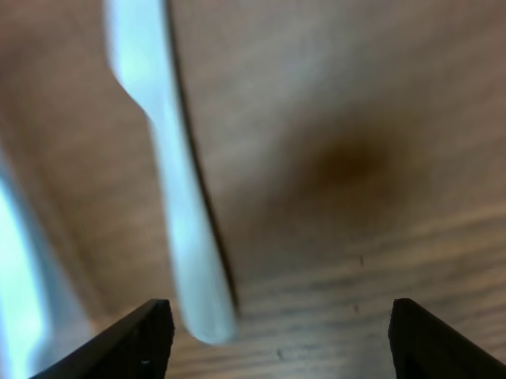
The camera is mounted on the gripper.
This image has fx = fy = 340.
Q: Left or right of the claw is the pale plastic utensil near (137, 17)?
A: Left, no doubt.
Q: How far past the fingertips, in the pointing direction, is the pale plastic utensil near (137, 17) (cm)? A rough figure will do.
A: About 7 cm.
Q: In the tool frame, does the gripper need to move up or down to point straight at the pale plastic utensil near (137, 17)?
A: Shift up.
